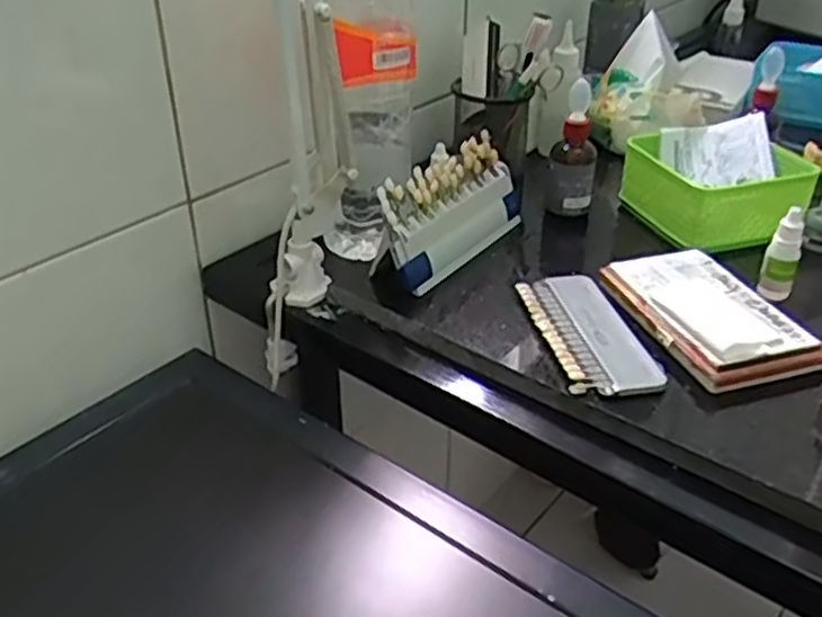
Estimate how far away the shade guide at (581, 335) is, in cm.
58.9
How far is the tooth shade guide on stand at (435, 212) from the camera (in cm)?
67.8
